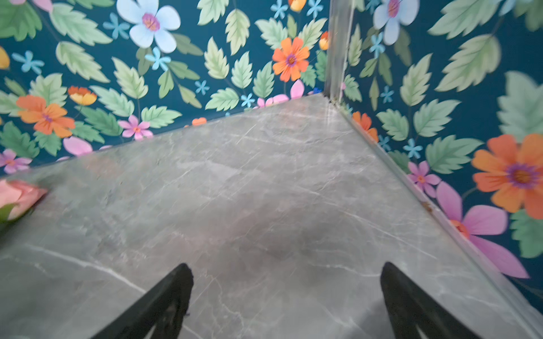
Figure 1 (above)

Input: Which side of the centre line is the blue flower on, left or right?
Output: left
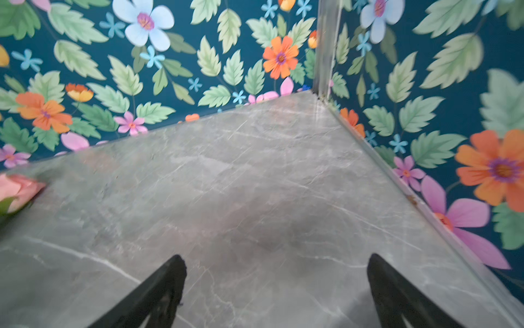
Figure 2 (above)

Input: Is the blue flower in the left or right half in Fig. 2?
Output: left
